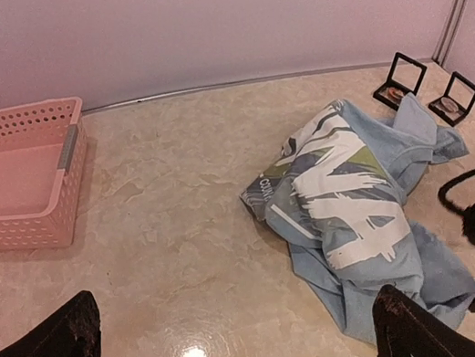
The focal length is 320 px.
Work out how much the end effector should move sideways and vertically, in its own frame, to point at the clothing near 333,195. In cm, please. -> right by 10.3 cm; down by 9.2 cm
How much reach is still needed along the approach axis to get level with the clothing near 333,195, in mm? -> 199 mm
